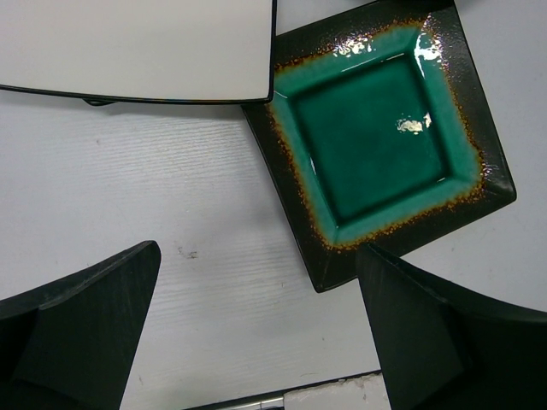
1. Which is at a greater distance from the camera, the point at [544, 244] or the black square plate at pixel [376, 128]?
The point at [544, 244] sits farther back.
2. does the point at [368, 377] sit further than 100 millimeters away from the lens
Yes.
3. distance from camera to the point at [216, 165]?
28.2 centimeters.
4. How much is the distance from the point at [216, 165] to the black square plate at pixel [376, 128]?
It comes to 14.1 centimeters.
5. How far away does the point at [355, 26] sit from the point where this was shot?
Depth: 26.9 centimeters.
